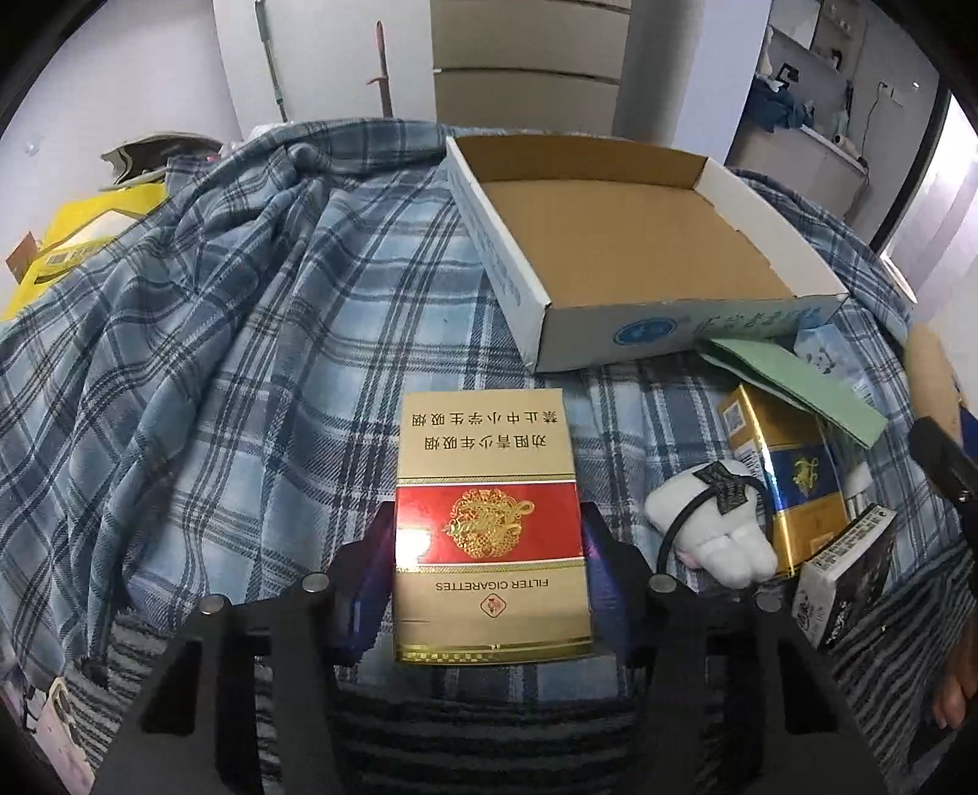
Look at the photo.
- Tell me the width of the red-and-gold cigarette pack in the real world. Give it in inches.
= 2.1
